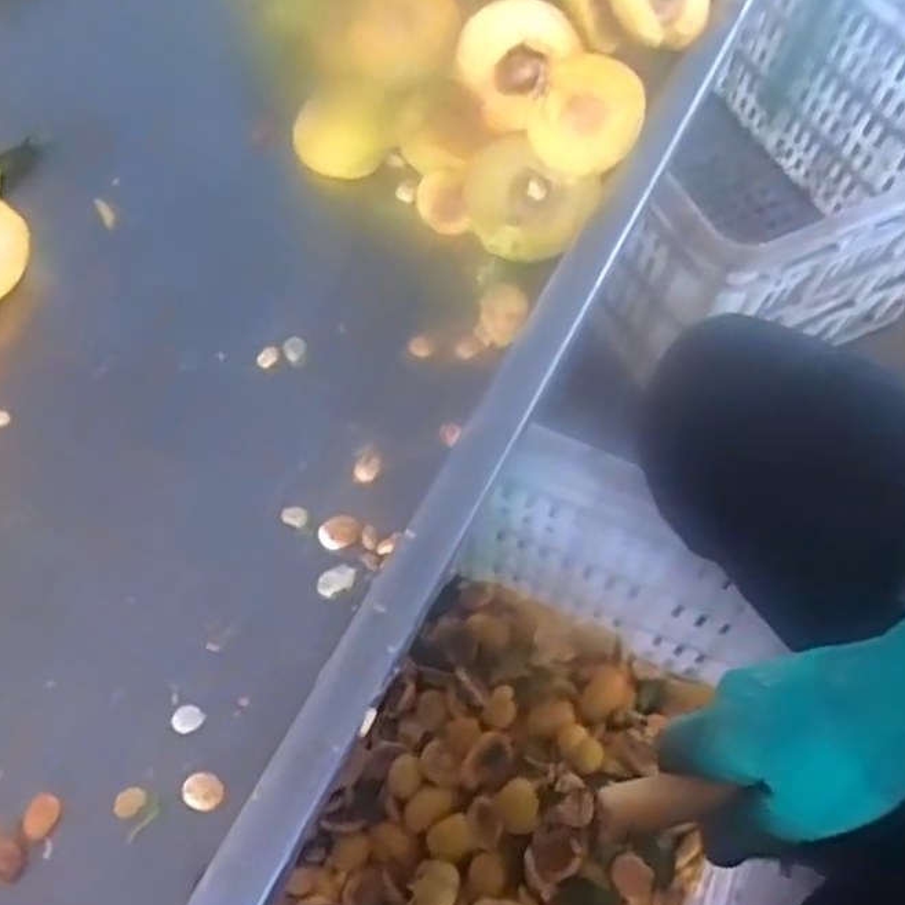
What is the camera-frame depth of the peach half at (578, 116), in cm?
44.3
